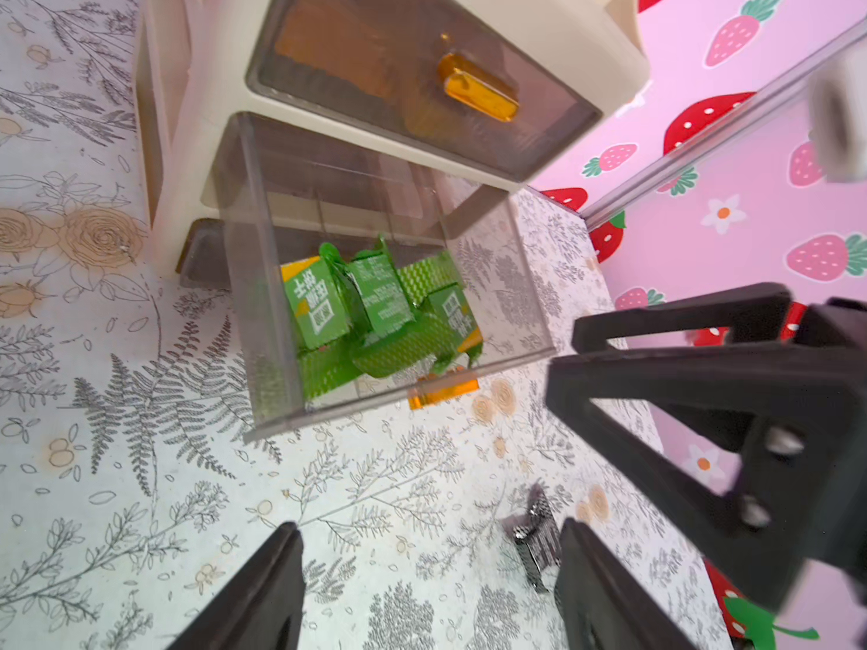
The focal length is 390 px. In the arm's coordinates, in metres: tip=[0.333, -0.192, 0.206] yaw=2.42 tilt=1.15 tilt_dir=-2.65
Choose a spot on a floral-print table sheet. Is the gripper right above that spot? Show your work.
Floral-print table sheet: at (84, 495)
Spot straight below the gripper: (229, 560)
Gap right in the image: about -0.076 m
Gap up in the image: about 0.025 m
Image right, in the arm's axes = (cos(yaw), sin(yaw)) = (cos(2.42), sin(2.42)) = (-0.751, 0.661)
Image up, in the arm's axes = (-sin(yaw), cos(yaw)) = (-0.661, -0.751)
Move = gap right * image right + gap up * image up = -0.076 * (-0.751, 0.661) + 0.025 * (-0.661, -0.751) = (0.041, -0.069) m
New position = tip + move = (0.333, -0.192) + (0.041, -0.069) = (0.374, -0.261) m
Length of the move = sqrt(0.041^2 + (-0.069)^2) = 0.080 m
Lined up (within 0.02 m)? 0.080 >= 0.02, so no
